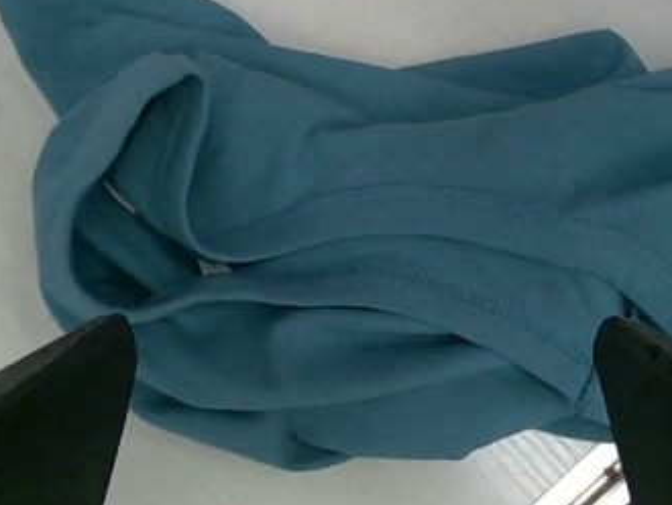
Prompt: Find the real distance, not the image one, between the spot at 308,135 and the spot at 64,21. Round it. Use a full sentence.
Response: The segment joining the spot at 308,135 and the spot at 64,21 has a length of 12cm.

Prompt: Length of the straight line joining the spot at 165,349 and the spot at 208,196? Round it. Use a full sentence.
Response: In the real scene, the spot at 165,349 and the spot at 208,196 are separated by 6cm, point to point.

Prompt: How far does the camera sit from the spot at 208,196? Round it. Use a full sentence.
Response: Looking through the camera, the spot at 208,196 is about 31cm away.

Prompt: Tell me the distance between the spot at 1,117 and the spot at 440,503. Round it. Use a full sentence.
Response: The spot at 1,117 and the spot at 440,503 sit about 25cm from each other.

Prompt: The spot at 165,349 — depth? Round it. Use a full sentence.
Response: Along the camera's viewing axis, the spot at 165,349 is 30cm out.

